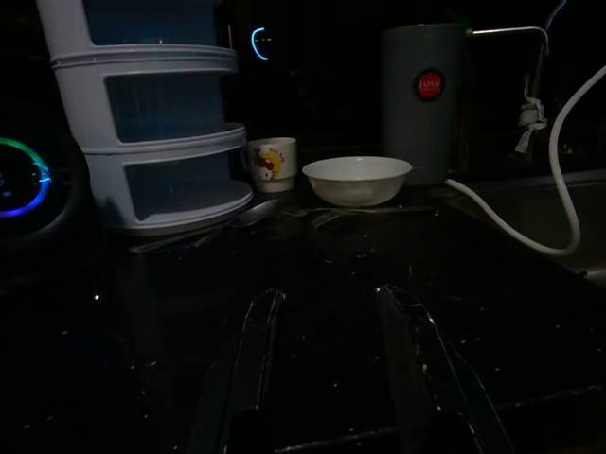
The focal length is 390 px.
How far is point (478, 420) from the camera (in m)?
0.065
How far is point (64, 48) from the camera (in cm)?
42.2
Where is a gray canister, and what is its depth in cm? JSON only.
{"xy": [421, 54], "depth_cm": 55.9}
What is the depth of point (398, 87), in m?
0.591
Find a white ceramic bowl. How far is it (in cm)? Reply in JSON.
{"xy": [365, 186], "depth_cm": 51.7}
